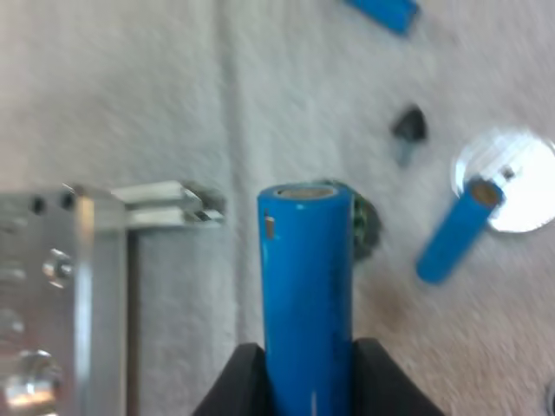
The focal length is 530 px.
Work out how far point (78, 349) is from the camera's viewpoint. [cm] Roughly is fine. About 28 cm.
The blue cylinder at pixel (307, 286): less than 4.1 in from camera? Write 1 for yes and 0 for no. 1
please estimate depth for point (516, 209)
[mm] About 236 mm.
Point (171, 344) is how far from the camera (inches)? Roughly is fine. About 13 in.
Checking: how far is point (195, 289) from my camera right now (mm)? About 321 mm.
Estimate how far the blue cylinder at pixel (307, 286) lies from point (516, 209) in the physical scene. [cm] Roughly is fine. About 18 cm.
